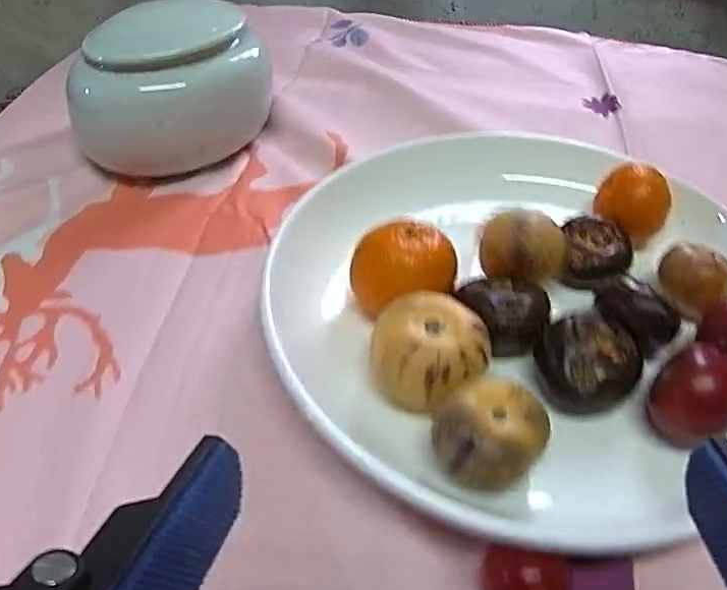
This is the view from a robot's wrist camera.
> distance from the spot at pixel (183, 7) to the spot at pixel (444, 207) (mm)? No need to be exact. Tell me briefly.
About 210 mm apart.
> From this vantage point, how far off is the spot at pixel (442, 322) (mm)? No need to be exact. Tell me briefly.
The camera is 233 mm from the spot at pixel (442, 322).
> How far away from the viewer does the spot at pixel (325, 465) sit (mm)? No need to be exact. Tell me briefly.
Estimated at 230 mm.
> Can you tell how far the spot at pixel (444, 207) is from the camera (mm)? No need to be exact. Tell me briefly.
The spot at pixel (444, 207) sits about 333 mm away.
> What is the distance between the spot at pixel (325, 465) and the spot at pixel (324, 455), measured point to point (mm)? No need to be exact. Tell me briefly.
4 mm or so.
